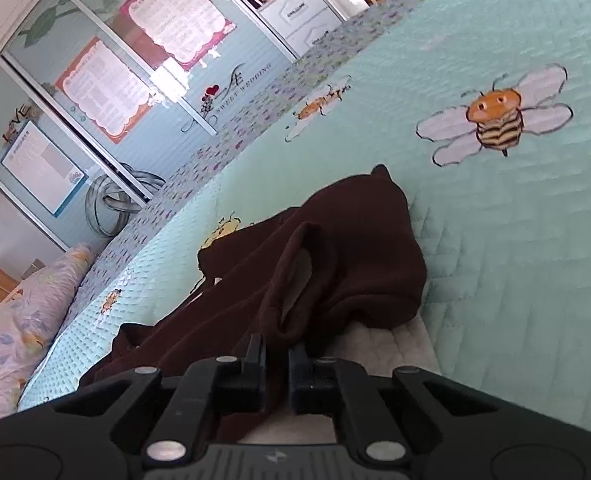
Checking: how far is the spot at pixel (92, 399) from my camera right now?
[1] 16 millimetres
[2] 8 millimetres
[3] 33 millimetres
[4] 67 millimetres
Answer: [4] 67 millimetres
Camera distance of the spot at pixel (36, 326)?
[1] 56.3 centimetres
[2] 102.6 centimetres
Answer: [2] 102.6 centimetres
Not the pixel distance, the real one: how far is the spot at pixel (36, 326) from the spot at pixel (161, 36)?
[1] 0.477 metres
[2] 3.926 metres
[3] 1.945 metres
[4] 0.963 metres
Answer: [3] 1.945 metres
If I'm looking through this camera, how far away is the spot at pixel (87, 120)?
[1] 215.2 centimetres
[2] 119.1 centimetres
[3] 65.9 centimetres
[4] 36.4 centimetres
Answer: [1] 215.2 centimetres
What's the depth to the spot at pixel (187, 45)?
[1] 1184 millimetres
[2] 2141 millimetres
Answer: [2] 2141 millimetres
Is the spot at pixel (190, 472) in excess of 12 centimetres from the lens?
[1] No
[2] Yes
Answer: [1] No
